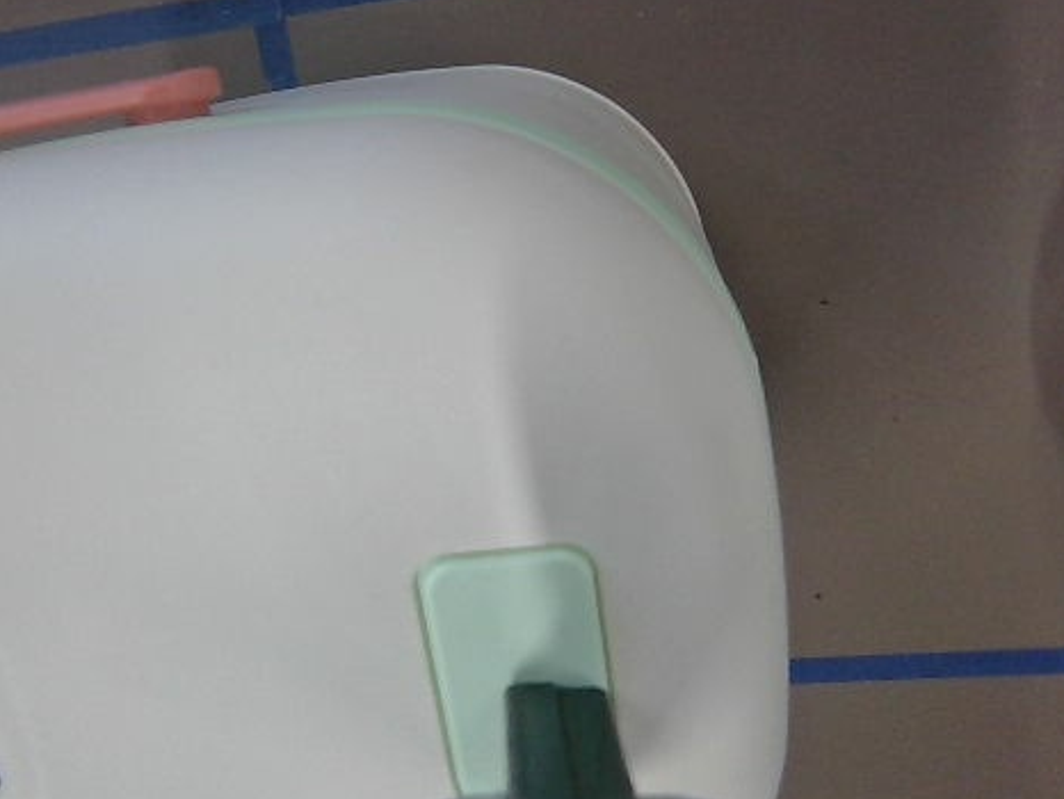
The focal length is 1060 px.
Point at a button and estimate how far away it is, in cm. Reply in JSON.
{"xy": [510, 626], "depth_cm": 15.1}
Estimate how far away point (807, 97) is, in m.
0.293
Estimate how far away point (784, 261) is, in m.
0.310
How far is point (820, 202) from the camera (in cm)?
30.3
